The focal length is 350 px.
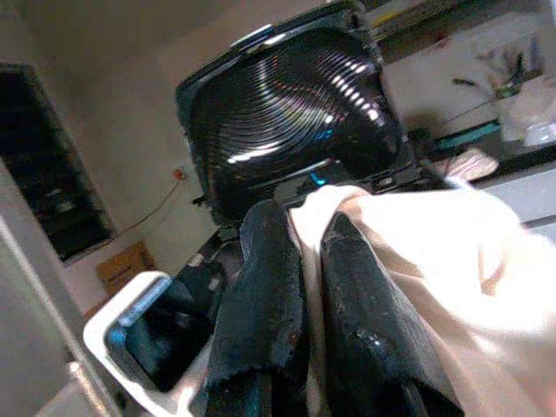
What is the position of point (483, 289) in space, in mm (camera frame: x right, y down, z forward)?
(56, 23, 94)

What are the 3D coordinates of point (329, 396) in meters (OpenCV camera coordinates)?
(0.010, 0.035, 0.064)

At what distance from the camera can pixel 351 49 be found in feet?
2.397

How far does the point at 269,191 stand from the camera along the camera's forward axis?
87.7cm

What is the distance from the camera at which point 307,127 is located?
0.791 metres

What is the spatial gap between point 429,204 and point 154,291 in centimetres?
12.3

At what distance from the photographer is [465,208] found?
0.337 feet

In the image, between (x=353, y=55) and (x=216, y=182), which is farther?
(x=216, y=182)

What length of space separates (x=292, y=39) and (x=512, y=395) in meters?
0.800

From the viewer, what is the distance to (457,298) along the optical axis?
0.086 m

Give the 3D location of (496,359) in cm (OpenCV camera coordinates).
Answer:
(4.9, 3.5, 7.8)

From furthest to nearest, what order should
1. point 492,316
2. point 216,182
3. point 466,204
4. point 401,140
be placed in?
1. point 216,182
2. point 401,140
3. point 466,204
4. point 492,316

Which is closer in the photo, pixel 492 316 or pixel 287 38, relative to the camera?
pixel 492 316

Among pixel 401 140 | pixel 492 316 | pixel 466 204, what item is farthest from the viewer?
pixel 401 140

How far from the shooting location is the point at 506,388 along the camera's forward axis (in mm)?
74

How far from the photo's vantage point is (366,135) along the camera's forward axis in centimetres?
75.0

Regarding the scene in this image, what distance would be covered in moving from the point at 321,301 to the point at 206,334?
0.116 metres

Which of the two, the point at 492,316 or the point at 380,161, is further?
the point at 380,161

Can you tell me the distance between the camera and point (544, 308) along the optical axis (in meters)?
0.086

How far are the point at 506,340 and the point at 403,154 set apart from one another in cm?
70.3

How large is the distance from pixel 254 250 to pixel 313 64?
75.9 cm

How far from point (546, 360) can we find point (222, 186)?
86.5 centimetres

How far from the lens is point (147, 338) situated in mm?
147
